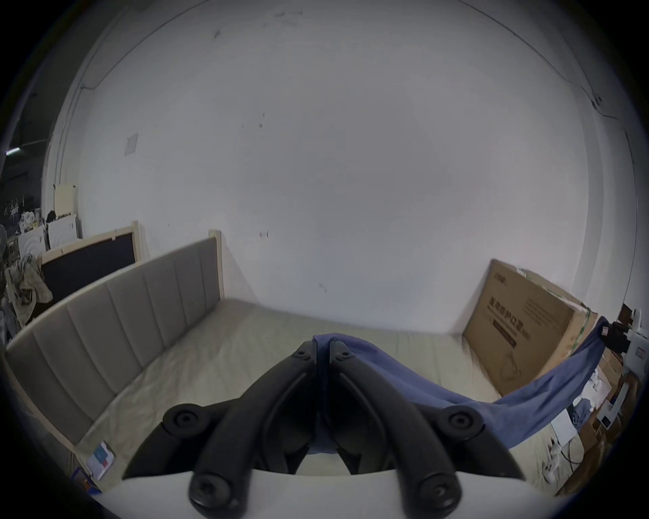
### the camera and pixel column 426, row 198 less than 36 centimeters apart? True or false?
False.

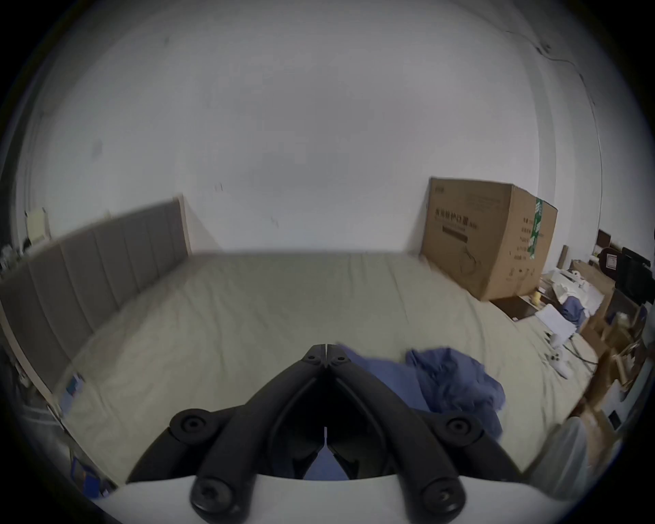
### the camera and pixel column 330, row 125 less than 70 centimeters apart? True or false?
False.

